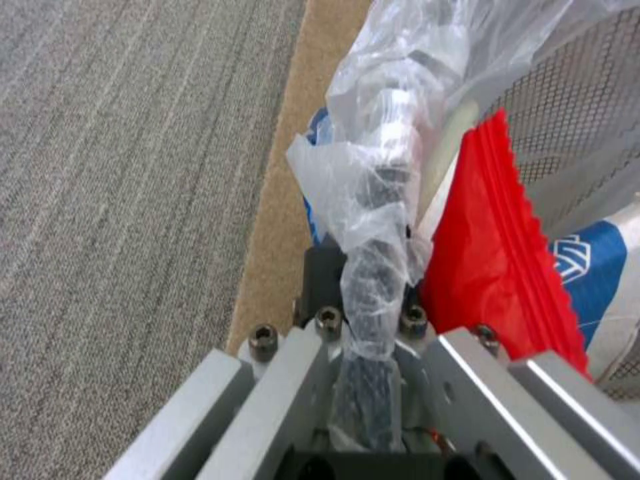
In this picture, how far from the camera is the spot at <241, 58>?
About 61.7 cm.
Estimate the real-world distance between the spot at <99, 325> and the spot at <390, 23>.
About 46.0 cm.
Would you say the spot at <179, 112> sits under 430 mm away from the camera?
No.
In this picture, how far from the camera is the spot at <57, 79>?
About 53.2 cm.
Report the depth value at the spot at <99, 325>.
About 41.8 cm.
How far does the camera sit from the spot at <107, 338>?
About 41.4 cm.
